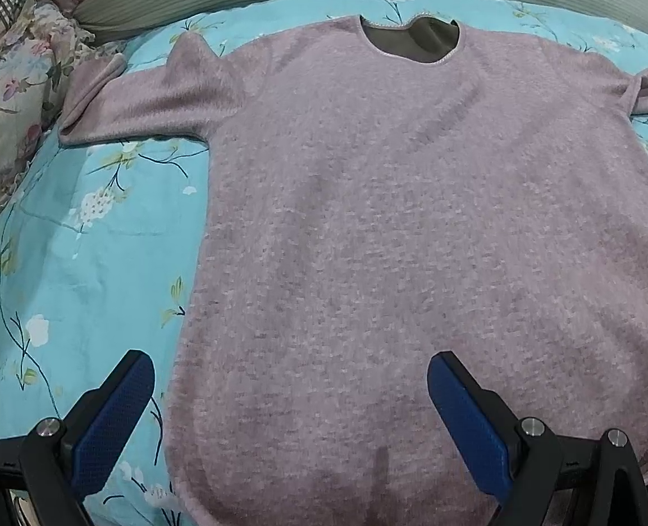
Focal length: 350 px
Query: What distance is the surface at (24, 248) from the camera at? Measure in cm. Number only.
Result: 27.5
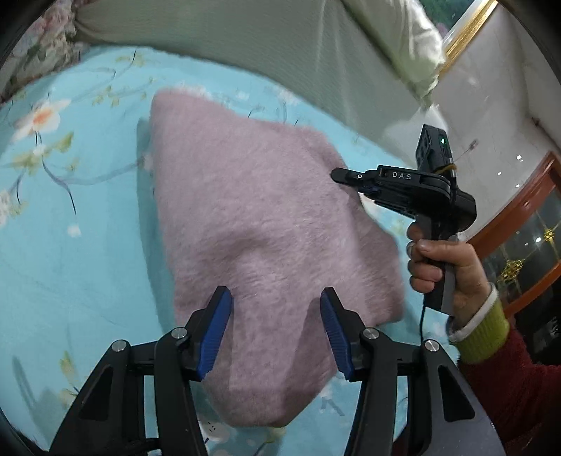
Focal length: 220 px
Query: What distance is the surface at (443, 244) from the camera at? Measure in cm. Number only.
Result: 16.1
